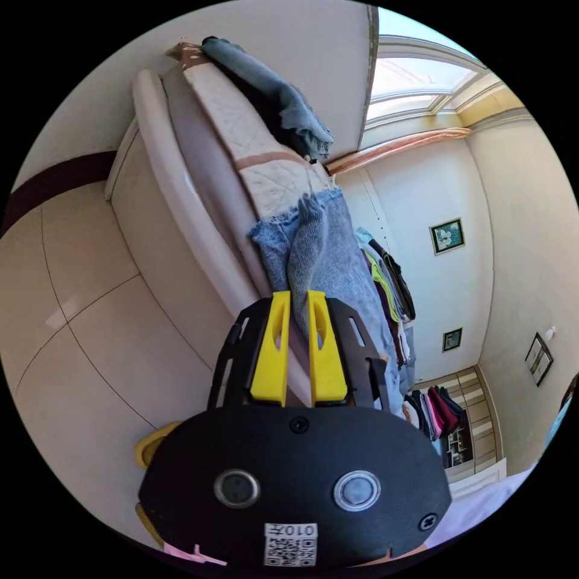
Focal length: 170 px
Prompt: If you stretched a string from pixel 352,438 straight to pixel 353,415, how long would it be?
Response: roughly 0.008 m

Prompt: Depth of pixel 218,421 from the viewer?
Response: roughly 0.045 m

Prompt: Which has the larger distance to the camera, pixel 348,346 or pixel 352,438?
Response: pixel 348,346

Prompt: How far are pixel 377,427 and pixel 330,403 from each other?
Response: roughly 0.022 m

Prompt: How far away from the viewer does pixel 271,423 sit?
Response: roughly 0.046 m

Prompt: How far does the camera sit from pixel 353,415?
Response: roughly 0.047 m

Prompt: How far is pixel 348,346 away from pixel 218,421?
Response: roughly 0.066 m

